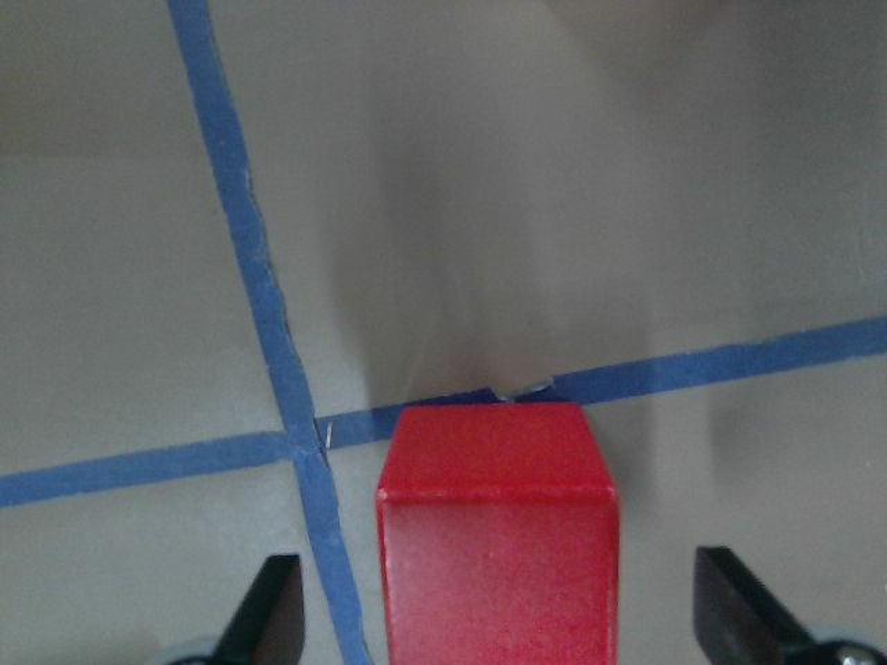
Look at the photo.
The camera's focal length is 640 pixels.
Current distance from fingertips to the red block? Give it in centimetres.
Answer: 3.8 centimeters
